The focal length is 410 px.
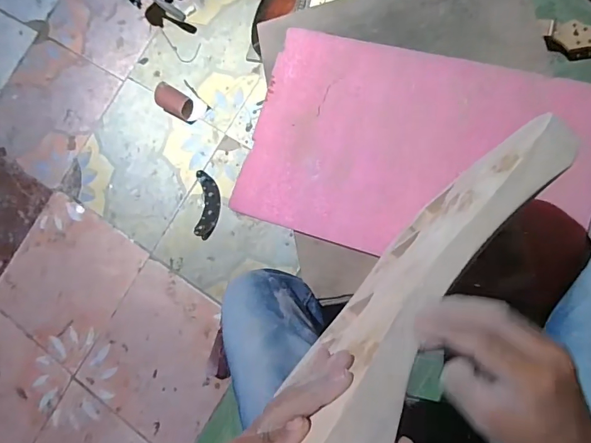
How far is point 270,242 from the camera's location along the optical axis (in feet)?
3.656

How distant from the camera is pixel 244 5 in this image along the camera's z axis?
1202mm

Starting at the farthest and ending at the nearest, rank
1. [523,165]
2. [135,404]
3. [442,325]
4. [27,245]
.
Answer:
[27,245], [135,404], [523,165], [442,325]

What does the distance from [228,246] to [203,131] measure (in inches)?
13.56

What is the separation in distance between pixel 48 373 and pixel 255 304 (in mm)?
973

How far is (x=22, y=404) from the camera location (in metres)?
1.236

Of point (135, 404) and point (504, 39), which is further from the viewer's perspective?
point (135, 404)

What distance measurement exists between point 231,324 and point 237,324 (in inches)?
0.44

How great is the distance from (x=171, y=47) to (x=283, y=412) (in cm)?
126.4

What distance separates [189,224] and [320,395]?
0.975 metres

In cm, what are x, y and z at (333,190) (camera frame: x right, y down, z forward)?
(6.5, -5.2, 67.3)

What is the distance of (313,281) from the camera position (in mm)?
662

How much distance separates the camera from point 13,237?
4.396ft

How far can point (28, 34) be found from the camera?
141.7cm

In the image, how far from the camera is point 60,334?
1231 millimetres

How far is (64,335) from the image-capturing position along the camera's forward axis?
1229mm

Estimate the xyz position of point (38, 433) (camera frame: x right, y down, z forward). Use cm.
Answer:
(-71.4, 59.4, 121.7)

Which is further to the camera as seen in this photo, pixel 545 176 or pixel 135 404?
pixel 135 404

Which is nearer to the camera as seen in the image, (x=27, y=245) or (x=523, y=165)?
(x=523, y=165)

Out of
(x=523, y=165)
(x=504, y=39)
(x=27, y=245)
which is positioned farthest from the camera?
(x=27, y=245)

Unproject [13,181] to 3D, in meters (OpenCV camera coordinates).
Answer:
(-0.875, -0.126, 1.364)

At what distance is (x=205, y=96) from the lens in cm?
121.9

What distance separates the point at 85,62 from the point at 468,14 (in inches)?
46.99
